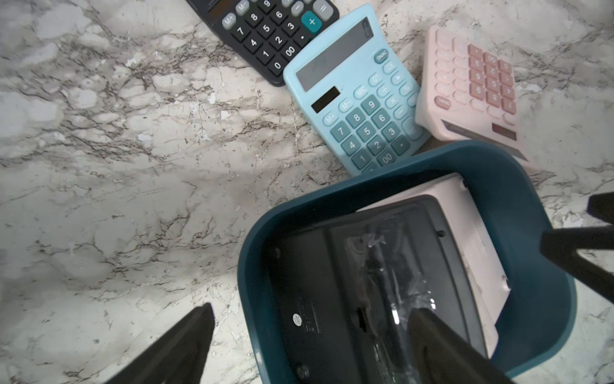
**Question:** If I tell you to grab whichever is farther right in the image, which do you take, the pink calculator at column 465, row 107 or the keys-up blue calculator at column 355, row 90?
**Answer:** The pink calculator.

**Question:** After rotating the image a quarter turn to the right, would the pink calculator at column 465, row 107 sit below or above the black calculator at column 267, row 29?
**Answer:** Below.

**Question:** If the photo were flipped upside down, which of the black calculator at column 267, row 29 or the pink calculator at column 465, row 107 would end up nearer the bottom edge?
**Answer:** The black calculator.

